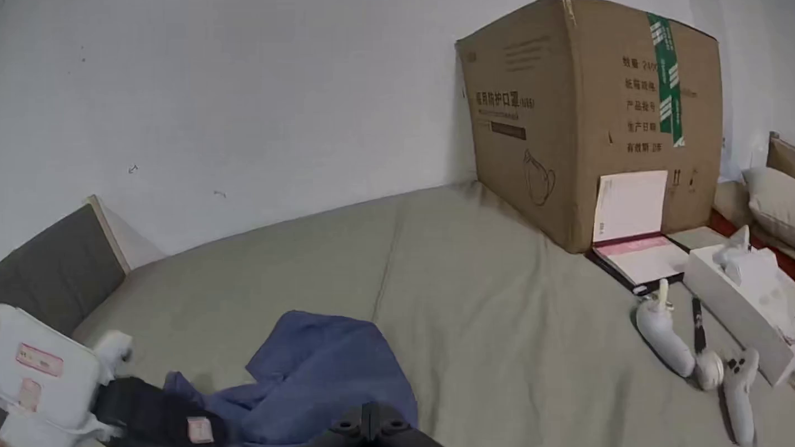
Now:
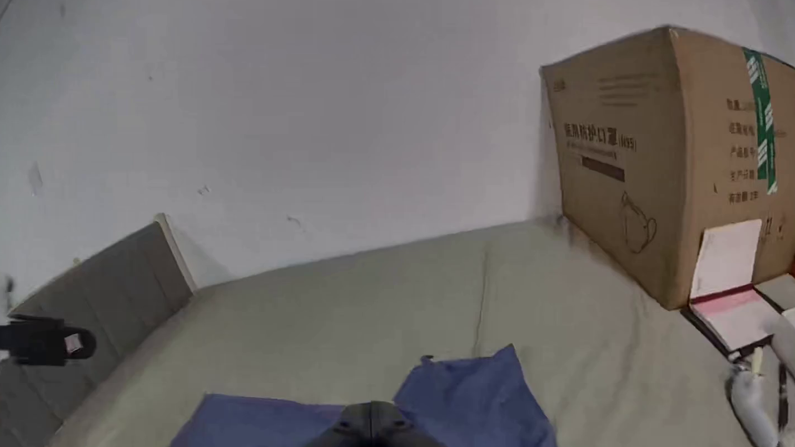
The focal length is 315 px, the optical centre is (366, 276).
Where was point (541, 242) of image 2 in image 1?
[452, 203]
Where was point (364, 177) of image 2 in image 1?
[284, 150]
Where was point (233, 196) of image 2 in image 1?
[161, 175]
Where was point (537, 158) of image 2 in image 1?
[452, 127]
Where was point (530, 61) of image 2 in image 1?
[445, 37]
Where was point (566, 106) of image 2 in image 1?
[477, 76]
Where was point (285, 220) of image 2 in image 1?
[211, 195]
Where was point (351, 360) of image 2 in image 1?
[267, 313]
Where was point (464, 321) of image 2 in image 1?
[371, 271]
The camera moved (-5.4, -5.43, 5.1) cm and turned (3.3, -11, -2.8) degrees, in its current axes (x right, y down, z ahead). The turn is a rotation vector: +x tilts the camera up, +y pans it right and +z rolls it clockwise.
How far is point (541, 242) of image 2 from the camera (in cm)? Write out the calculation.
Same point in image 1: (452, 203)
Lens distortion: too large to triangulate
Depth ≈ 78.2 cm
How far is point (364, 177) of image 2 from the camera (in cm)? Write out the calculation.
Same point in image 1: (284, 150)
Lens distortion: too large to triangulate
Depth ≈ 99.3 cm
